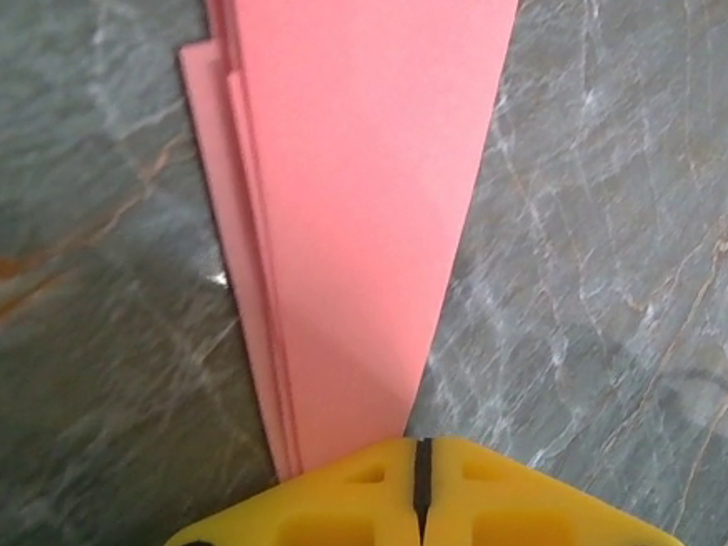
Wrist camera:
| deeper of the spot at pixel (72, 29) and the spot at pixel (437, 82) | the spot at pixel (437, 82) |
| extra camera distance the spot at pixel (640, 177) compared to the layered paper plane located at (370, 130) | 5 centimetres |
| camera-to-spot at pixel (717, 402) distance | 19 centimetres |
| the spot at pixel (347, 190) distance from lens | 7 centimetres |
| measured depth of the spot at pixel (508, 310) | 10 centimetres |
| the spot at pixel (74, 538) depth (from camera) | 7 centimetres |
